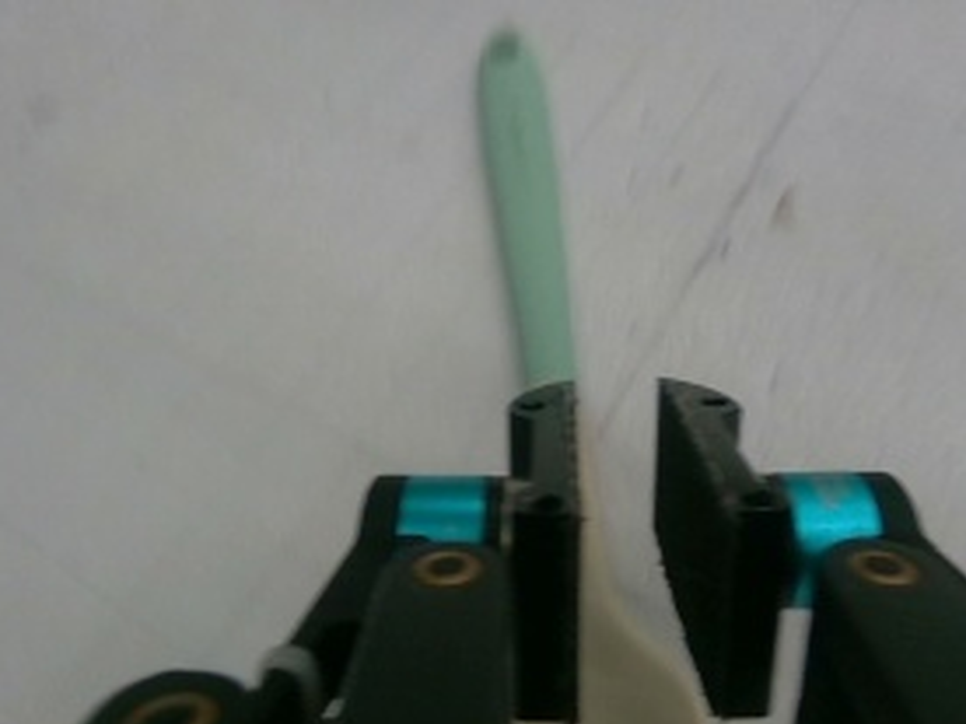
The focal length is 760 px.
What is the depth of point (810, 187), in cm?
16.3
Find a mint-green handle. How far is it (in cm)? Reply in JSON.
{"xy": [509, 82], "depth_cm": 19.0}
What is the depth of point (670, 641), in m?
0.107
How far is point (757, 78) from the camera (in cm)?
18.0
